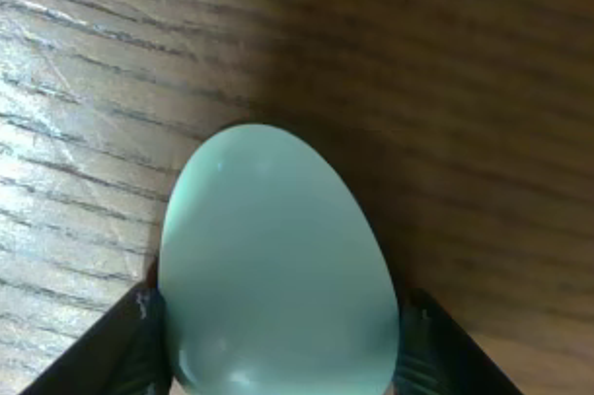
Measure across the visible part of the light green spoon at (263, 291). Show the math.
Actual size ≈ 3.2 cm
Edge pixels: (162, 291), (392, 291)
Apparent size = 392 - 162 = 230 px
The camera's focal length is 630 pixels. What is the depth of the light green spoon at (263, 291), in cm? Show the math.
Distance = focal length × actual size / apparent size = 630 × 3.2 / 230 = 8.8 cm
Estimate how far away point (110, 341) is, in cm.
7.2
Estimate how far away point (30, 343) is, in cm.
9.9
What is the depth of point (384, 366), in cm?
8.9
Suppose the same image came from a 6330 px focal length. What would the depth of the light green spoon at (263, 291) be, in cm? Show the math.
Distance = focal length × actual size / apparent size = 6330 × 3.2 / 230 = 88.1 cm
